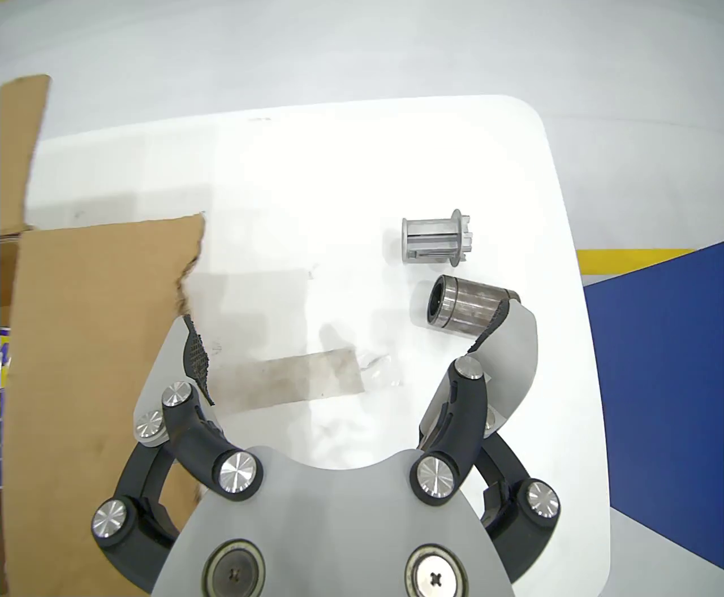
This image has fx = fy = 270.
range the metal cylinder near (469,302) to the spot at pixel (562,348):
5.3 in.
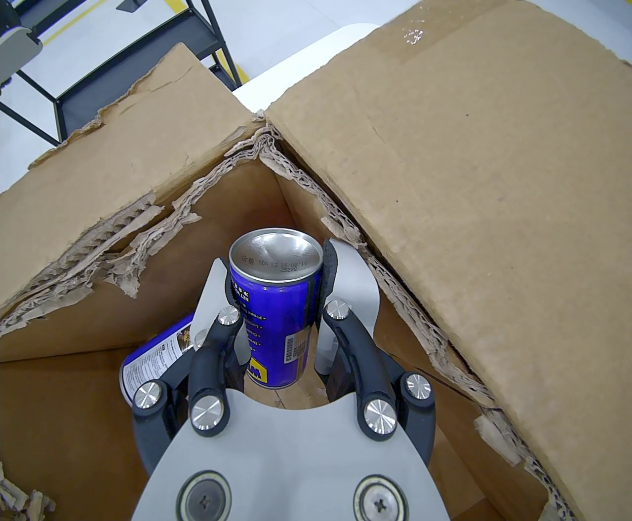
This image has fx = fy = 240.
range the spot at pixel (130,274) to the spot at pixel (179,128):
3.5 in.
